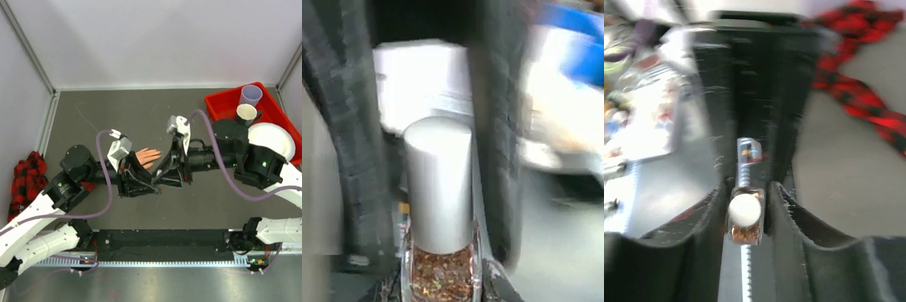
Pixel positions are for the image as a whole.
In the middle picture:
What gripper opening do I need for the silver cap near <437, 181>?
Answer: Around 1.5 cm.
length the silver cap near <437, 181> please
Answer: Around 3.2 cm.
